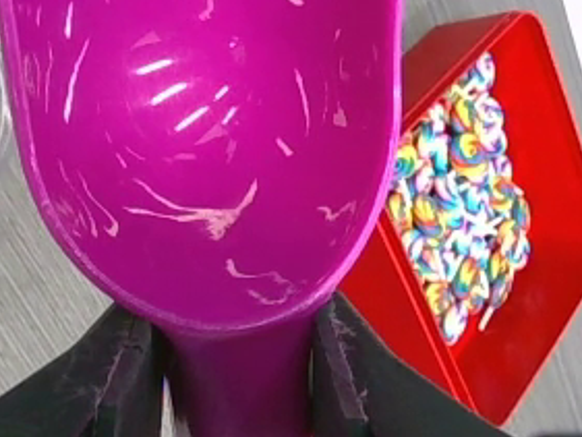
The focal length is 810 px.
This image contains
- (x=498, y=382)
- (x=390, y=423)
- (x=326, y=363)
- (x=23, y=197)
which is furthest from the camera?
(x=498, y=382)

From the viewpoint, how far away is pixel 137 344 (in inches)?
4.30

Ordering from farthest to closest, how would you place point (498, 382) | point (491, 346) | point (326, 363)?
point (491, 346) > point (498, 382) > point (326, 363)

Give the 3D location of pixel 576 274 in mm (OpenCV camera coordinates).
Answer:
(186, 36, 535)

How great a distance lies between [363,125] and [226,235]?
0.089 feet

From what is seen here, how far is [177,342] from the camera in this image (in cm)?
12.2

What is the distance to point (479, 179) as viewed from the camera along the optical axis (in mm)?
505

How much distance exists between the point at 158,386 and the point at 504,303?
1.492 ft

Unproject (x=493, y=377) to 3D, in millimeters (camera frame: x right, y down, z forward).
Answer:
(120, 94, 486)

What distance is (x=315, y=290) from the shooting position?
4.76 inches

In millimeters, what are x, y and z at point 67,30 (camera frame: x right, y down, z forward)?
(-32, -27, 113)

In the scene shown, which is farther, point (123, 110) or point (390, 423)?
point (123, 110)

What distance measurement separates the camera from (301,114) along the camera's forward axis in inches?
5.08

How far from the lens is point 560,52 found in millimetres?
612

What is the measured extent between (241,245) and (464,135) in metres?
0.390

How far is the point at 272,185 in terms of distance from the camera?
12.9 cm

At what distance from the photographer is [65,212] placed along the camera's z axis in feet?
0.374

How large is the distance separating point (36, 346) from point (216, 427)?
0.215 m

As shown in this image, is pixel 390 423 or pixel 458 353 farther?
pixel 458 353

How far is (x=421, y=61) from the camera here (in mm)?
461

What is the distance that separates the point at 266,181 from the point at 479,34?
0.355 meters

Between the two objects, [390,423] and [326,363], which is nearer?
[390,423]
